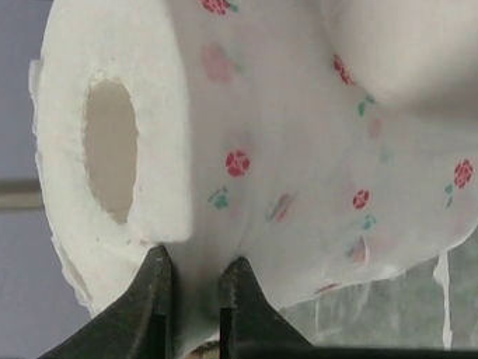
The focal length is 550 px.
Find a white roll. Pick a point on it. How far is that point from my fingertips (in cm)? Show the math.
Where the fingertips would meet: pixel (217, 259), depth ~ 14.9 cm
White roll: pixel (205, 126), depth ~ 12.2 cm
Ahead = object depth - fingertip depth = 12.2 - 14.9 = -2.7 cm
Right of the fingertips ~ -0.2 cm
Down from the fingertips ~ -3.2 cm
Total distance = sqrt(ahead**2 + right**2 + down**2) = sqrt((-2.7)**2 + (-0.2)**2 + (-3.2)**2) = 4.2 cm
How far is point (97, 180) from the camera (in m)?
0.167
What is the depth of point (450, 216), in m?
0.186
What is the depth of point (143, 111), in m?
0.134
